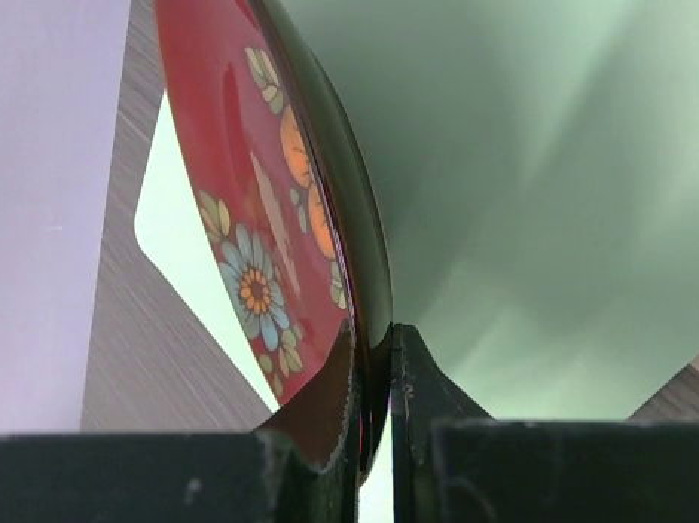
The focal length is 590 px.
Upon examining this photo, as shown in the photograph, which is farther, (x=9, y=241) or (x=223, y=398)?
(x=9, y=241)

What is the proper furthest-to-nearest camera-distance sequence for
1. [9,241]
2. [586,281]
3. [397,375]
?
[9,241]
[586,281]
[397,375]

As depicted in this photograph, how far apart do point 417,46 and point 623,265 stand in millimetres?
81

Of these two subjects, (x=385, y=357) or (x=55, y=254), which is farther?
(x=55, y=254)

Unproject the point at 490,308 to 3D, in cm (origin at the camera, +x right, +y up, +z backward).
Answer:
(4.0, -1.3, -16.4)

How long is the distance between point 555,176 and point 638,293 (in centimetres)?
3.4

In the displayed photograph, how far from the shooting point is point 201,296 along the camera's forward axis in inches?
10.92

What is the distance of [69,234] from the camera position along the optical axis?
35.8 centimetres

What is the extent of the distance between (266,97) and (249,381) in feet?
0.481

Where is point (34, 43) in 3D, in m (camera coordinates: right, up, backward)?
(-0.144, 0.100, -0.280)

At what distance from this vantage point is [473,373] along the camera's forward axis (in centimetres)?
17.3

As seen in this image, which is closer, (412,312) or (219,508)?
(219,508)

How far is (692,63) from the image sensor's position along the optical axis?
0.113m

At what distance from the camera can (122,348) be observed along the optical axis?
14.21 inches

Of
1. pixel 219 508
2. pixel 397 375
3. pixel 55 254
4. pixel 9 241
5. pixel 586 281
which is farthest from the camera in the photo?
pixel 55 254

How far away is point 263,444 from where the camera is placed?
1.39 inches

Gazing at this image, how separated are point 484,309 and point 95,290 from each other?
283mm

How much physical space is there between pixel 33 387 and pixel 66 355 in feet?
0.104

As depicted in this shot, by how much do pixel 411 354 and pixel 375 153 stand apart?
81mm

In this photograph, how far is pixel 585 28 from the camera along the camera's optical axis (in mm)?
127

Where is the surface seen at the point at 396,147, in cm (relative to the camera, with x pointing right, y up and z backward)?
(1.4, 3.4, -17.5)

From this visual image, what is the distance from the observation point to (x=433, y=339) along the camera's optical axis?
181mm

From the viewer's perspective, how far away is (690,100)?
0.114 metres
